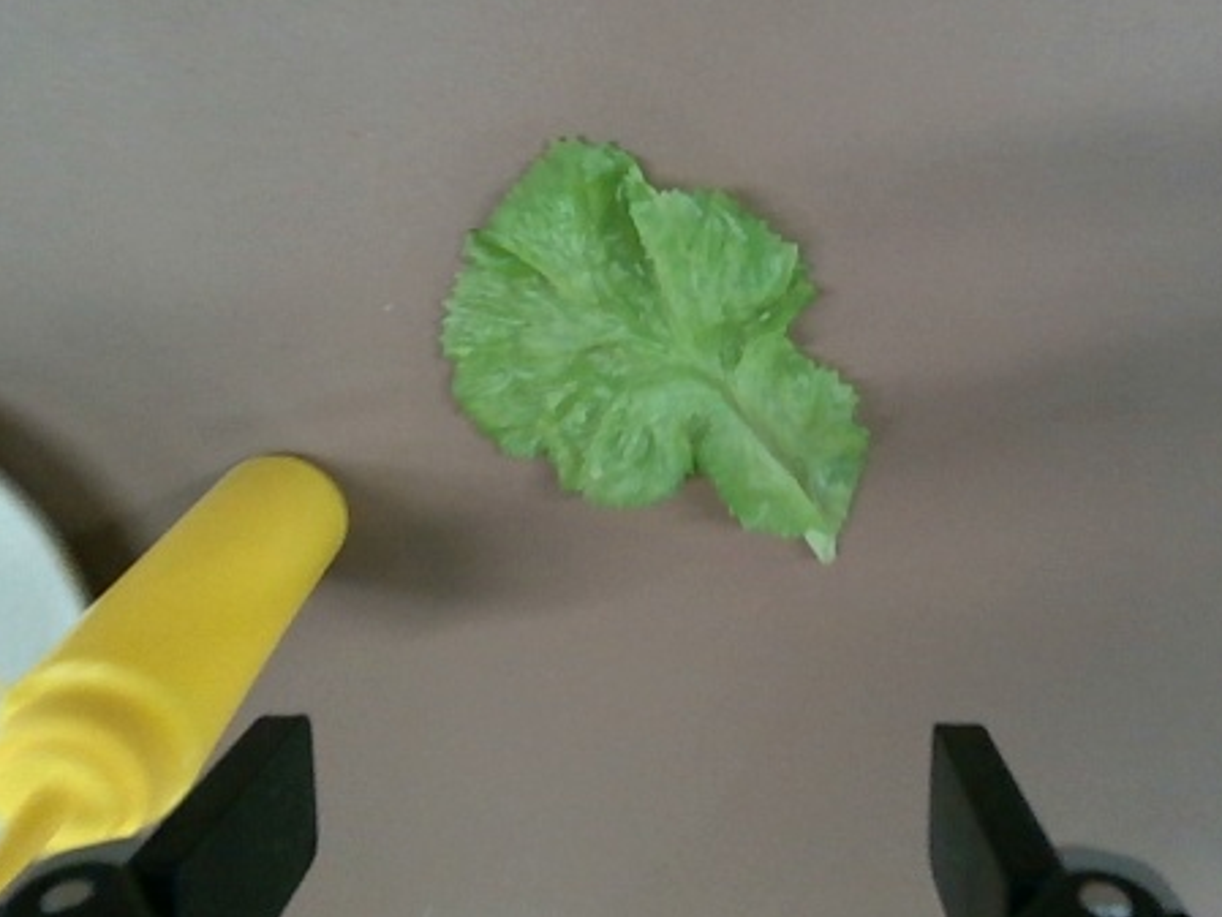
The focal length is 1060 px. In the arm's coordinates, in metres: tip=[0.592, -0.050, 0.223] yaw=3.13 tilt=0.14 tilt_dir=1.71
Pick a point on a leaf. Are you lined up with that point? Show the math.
Leaf: pixel (643, 368)
Where the gripper would land: (649, 397)
Offset right in the picture ≈ -0.002 m
Offset up in the picture ≈ 0.009 m
Picture right, in the arm's axes = (cos(yaw), sin(yaw)) = (cos(3.13), sin(3.13)) = (-1.000, 0.012)
Picture up, in the arm's axes = (-sin(yaw), cos(yaw)) = (-0.012, -1.000)
Move = offset right × picture right + offset up × picture up = -0.002 × (-1.000, 0.012) + 0.009 × (-0.012, -1.000) = (0.002, -0.009) m
New position = tip + move = (0.592, -0.050) + (0.002, -0.009) = (0.594, -0.059) m
Distance to move = √(0.002² + (-0.009)²) = 0.009 m
Lined up (within 0.02 m)? 0.009 < 0.02, so yes
